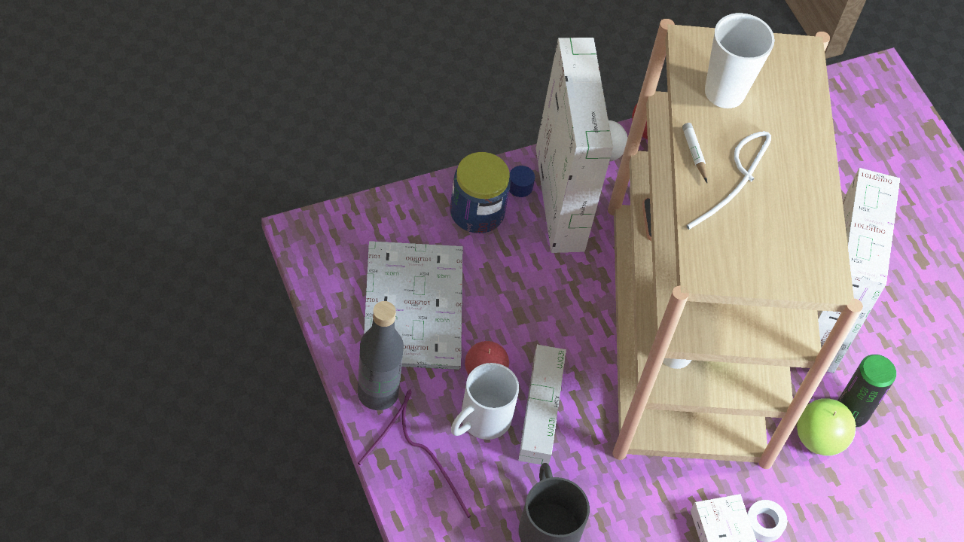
> Say the depth of the surface at x=497, y=181. I need it in m. A rough figure will do.
About 2.4 meters.
> Give the depth of the box at x=542, y=405 relative to the camera. I need it in m. A rough figure will do.
Somewhere near 2.2 meters.
> I need the actual distance from the cap at x=521, y=181 to the mug at x=553, y=510, not the on-screen one. I need it in m. A rough figure will do.
Looks like 0.5 meters.
> Hey, which is nearer the camera, the cap at x=521, y=181 or the cup at x=736, y=58?
It looks like the cup is nearer.
> Which is closer to where the photo was taken from, the surface at x=89, y=85 or the mug at x=553, y=510?
The mug at x=553, y=510 sits closer.
> How far back from the lens is the surface at x=566, y=77, in m? A rough figure will do.
The depth is 2.3 meters.
